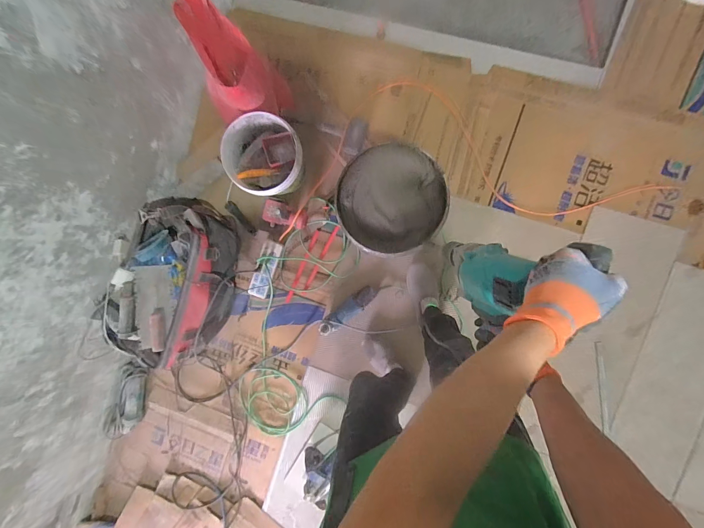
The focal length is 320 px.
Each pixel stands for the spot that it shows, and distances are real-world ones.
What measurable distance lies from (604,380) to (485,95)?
41.95 inches

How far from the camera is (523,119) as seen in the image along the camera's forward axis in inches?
44.10

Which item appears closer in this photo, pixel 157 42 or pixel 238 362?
pixel 157 42

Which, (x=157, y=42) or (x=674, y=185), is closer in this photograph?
(x=157, y=42)

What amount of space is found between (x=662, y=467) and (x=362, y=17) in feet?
6.21

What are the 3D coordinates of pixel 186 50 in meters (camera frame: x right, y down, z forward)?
(-0.534, -0.691, 1.051)

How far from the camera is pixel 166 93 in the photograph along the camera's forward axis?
1055 mm

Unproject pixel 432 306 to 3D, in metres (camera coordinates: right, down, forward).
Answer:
(0.273, 0.144, 1.096)

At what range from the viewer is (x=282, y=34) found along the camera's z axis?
45.82 inches

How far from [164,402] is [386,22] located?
5.520 feet

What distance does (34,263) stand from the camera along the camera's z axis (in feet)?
2.71

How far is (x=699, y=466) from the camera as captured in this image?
42.89 inches

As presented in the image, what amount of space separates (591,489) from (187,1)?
1329 millimetres

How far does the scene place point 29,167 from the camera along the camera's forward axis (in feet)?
2.46

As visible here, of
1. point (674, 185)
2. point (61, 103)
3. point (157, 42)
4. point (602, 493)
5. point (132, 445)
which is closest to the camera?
point (602, 493)

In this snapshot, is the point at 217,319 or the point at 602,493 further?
the point at 217,319

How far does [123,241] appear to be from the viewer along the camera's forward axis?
106.5 centimetres

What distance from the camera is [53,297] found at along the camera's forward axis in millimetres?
912

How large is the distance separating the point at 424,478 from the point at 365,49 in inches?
52.34

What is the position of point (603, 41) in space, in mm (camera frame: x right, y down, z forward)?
(841, -741, 1084)

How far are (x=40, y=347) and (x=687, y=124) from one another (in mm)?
2108

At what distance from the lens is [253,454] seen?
4.226 feet

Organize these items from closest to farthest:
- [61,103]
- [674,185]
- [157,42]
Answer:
[61,103], [157,42], [674,185]
